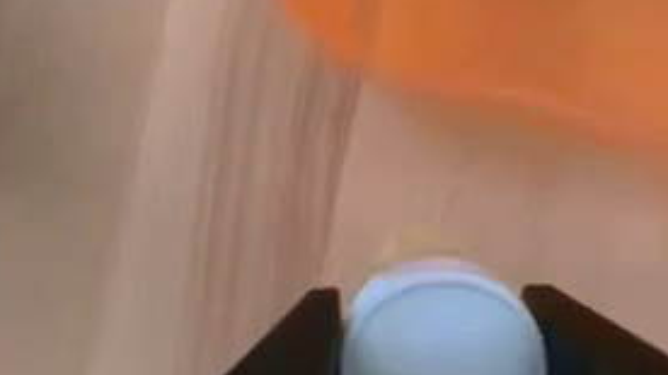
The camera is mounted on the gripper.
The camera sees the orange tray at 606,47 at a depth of 17.5 cm.
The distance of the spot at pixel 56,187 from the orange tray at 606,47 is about 12.8 cm.
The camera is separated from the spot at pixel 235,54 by 17.9 cm.
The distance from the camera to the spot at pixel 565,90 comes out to 17.5 cm.
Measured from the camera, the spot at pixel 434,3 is 17.7 cm away.
